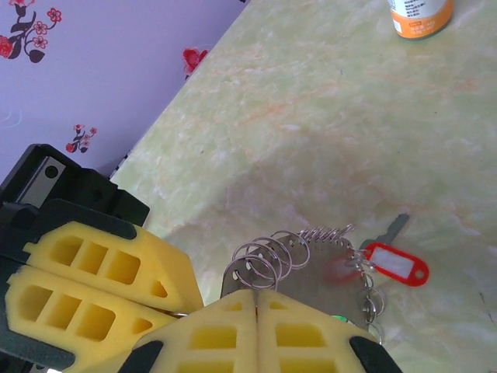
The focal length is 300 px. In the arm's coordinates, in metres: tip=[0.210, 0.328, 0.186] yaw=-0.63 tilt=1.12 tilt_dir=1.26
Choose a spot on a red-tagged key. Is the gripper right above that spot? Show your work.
Red-tagged key: pixel (393, 266)
Spot straight below the gripper: (390, 350)
Offset right in the picture ≈ 0.018 m
Offset up in the picture ≈ 0.057 m
Picture right, in the arm's axes = (cos(yaw), sin(yaw)) = (cos(-0.63), sin(-0.63)) = (0.808, -0.589)
Picture up, in the arm's axes = (-sin(yaw), cos(yaw)) = (0.589, 0.808)
Move = offset right * picture right + offset up * picture up = 0.018 * (0.808, -0.589) + 0.057 * (0.589, 0.808) = (0.048, 0.035) m
Target = tip + move = (0.210, 0.328) + (0.048, 0.035) = (0.258, 0.363) m
Distance to move = sqrt(0.048^2 + 0.035^2) = 0.059 m
Lined up (within 0.02 m)? 0.059 >= 0.02, so no
